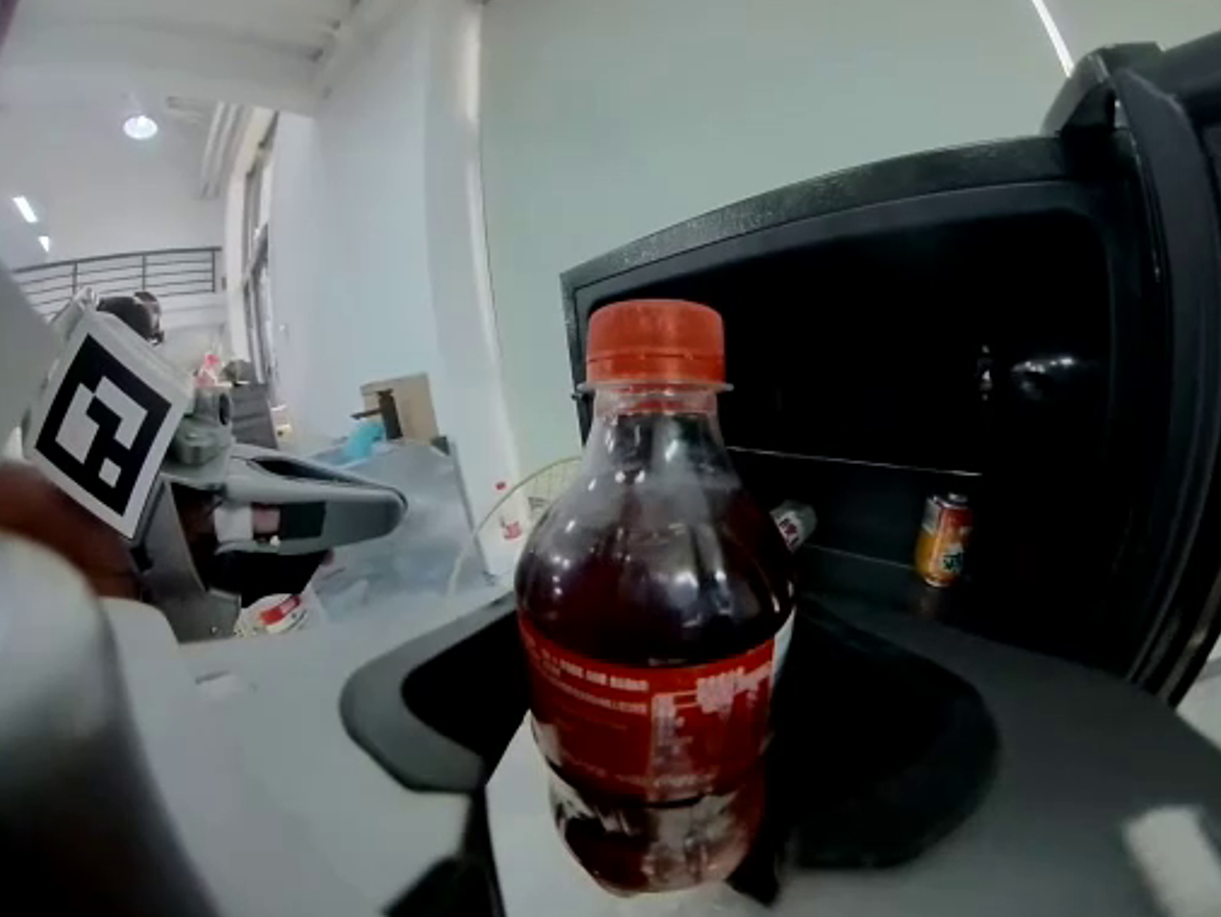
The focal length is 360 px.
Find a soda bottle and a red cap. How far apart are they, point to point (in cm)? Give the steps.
Soda bottle: pixel (655, 580), depth ≈ 5.6 cm
Red cap: pixel (645, 339), depth ≈ 6.7 cm
Difference in the image plane ≈ 4.1 cm
Depth difference = 6.7 - 5.6 = 1.1 cm
Total distance = √(difference in the image plane² + depth difference²) = √(4.1² + 1.1²) = 4.2 cm
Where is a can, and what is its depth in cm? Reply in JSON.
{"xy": [944, 527], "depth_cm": 34.0}
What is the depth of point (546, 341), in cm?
108.6
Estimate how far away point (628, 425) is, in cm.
7.1
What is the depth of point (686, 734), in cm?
5.3
